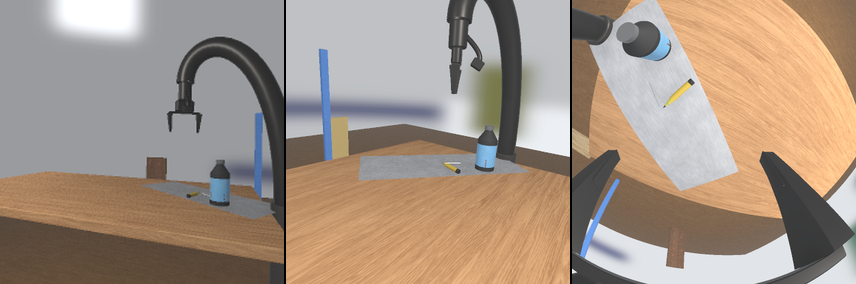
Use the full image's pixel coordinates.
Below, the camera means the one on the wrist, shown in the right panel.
[request] gripper to the driver bit @ <655, 94> move?? left right up down fwd back
Use mm.
[reply] 104 millimetres left, 3 millimetres up and 247 millimetres forward
[request] State the distance between the gripper fingertips and the bottle @ <643, 41>. Use mm.
[reply] 184 millimetres
[request] Say whether the marker @ <679, 92> is left of the gripper.
[reply] yes
[request] Would the gripper still be short of the marker @ <679, 92> after advancing 600 millimetres in the direction it points?
[reply] no
[request] How far do you have to raise or lower the gripper, in its own frame, to point straight at the marker @ <679, 92> (mm)?
[reply] 6 millimetres up
